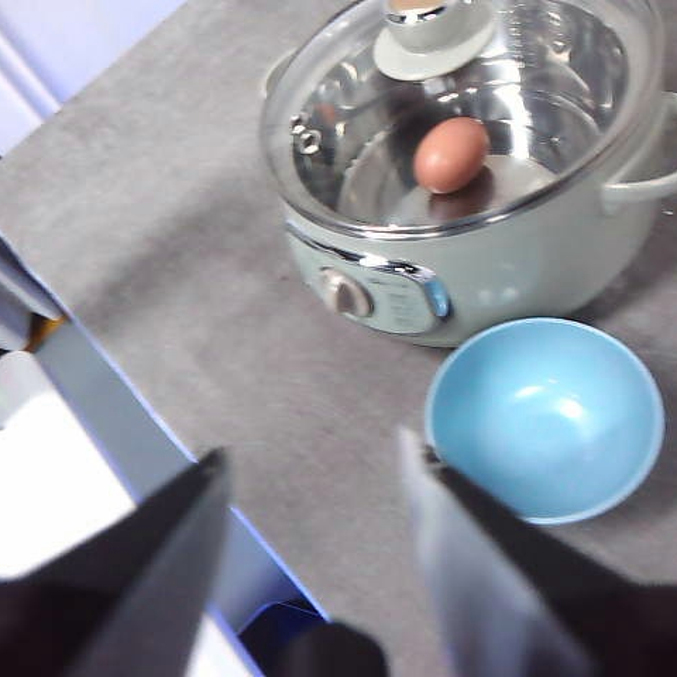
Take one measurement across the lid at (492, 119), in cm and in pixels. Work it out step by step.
Actual span ~ 22.8 cm
Edge pixels: (263, 119), (635, 119)
Span in pixels = 635 - 263 = 372 px
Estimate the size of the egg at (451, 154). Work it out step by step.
Actual span ~ 5.5 cm
Edge pixels: (421, 185), (481, 124)
Span in pixels = sqrt((481 - 421)**2 + (185 - 124)**2) = 86 px
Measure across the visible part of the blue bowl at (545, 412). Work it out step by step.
Actual span ~ 12.1 cm
Edge pixels: (457, 348), (642, 480)
Span in pixels = sqrt((642 - 457)**2 + (480 - 348)**2) = 227 px
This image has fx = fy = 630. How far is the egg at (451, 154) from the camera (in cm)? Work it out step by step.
Depth = focal length * actual span / span in pixels = 630 * 5.5 / 86 = 40.3 cm
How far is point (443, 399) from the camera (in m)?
0.385
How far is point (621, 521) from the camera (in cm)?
35.5
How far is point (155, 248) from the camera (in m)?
0.611
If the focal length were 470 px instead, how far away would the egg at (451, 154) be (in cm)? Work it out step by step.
Depth = focal length * actual span / span in pixels = 470 * 5.5 / 86 = 30.1 cm
